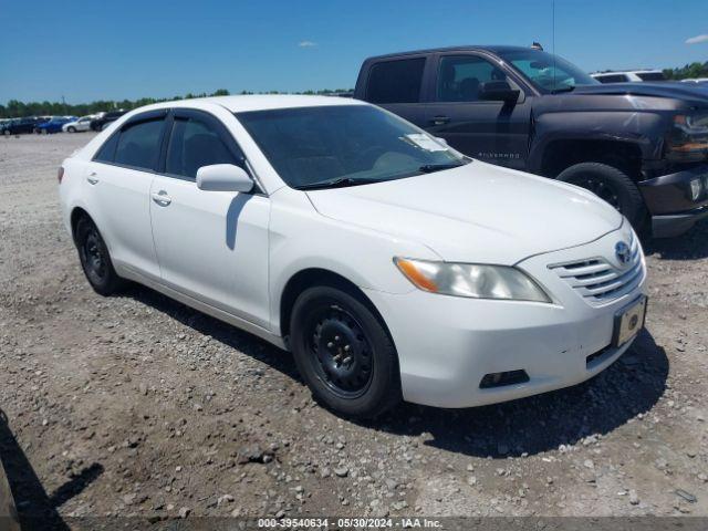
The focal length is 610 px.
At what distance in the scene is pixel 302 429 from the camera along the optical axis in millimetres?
3049

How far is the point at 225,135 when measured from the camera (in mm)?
3648

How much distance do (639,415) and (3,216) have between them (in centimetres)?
911

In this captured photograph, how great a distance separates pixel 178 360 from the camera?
3.88 m

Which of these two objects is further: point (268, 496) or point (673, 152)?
point (673, 152)

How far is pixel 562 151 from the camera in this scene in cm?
563

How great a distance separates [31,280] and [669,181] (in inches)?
223

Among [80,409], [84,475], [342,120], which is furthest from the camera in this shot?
[342,120]

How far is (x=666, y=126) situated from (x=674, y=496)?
3.39m

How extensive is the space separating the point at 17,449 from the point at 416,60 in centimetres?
536

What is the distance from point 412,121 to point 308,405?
4136mm

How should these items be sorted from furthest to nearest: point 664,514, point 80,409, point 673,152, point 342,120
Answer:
point 673,152 > point 342,120 > point 80,409 > point 664,514

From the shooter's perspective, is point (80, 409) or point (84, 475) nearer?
point (84, 475)

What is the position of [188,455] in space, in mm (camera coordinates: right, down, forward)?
(-793, 909, 2906)

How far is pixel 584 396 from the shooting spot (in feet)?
10.5

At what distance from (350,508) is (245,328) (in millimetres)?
1384

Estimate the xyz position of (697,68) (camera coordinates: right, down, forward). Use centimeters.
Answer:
(1498, -861, 2644)

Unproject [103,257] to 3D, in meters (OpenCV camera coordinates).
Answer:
(-2.00, -0.07, 4.85)

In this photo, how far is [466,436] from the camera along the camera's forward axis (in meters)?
2.94

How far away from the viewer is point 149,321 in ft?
14.8

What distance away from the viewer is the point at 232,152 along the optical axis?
3580 mm

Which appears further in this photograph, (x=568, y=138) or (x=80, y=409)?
(x=568, y=138)

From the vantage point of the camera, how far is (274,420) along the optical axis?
314cm
